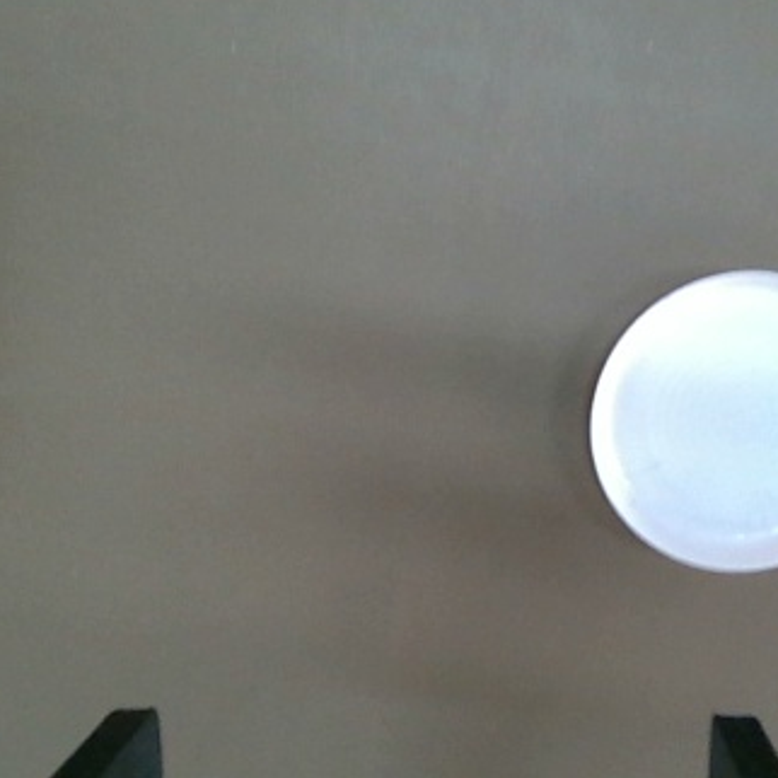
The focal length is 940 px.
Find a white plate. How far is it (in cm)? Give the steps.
Pixel: (745, 424)
Edges: (745, 271), (745, 571)
Apparent size = 571 - 271 = 300 px
Real size: about 18.7 cm
Depth = focal length * real size / apparent size = 940 * 18.7 / 300 = 58.6 cm
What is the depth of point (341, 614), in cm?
61.9
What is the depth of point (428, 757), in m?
0.638
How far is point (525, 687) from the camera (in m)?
0.625
